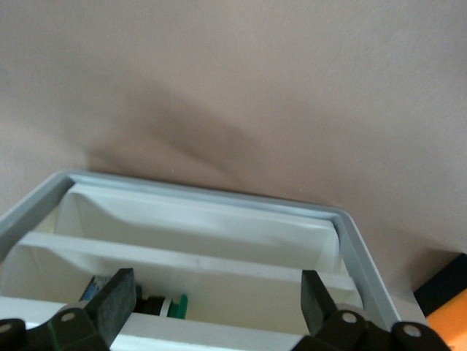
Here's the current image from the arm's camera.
Is 6 cm more than the distance from the fingertips to the pulled-out drawer seen at (343, 227)? True or false?

False.

